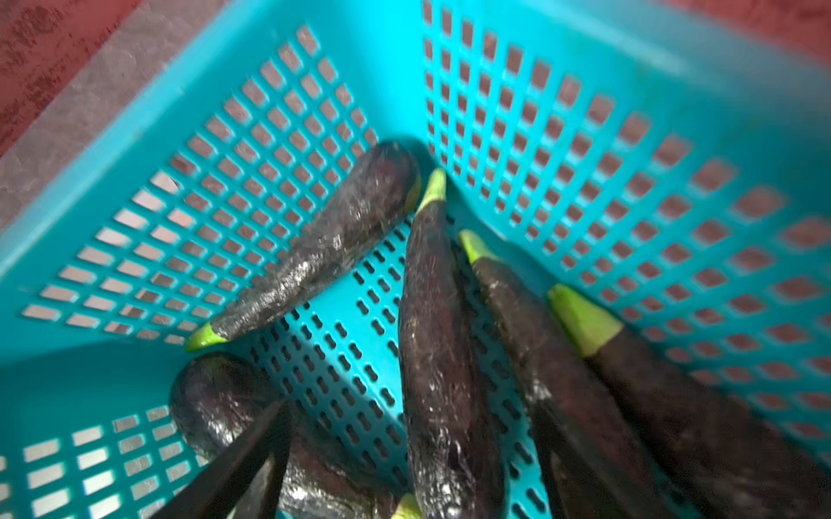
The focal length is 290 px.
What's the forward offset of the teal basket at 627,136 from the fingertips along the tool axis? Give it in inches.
About 1.1 inches.

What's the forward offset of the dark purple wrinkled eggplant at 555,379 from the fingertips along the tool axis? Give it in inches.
About 0.8 inches.

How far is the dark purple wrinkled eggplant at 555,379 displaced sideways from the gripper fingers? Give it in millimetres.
Right by 57 millimetres.

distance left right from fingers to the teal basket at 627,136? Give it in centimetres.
Right by 6.3 centimetres.

